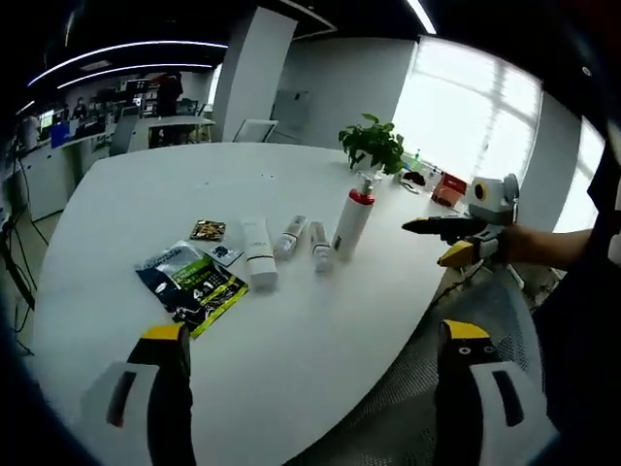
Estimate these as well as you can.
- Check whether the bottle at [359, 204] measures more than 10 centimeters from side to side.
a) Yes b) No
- b
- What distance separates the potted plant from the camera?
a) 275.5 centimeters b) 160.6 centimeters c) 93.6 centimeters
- c
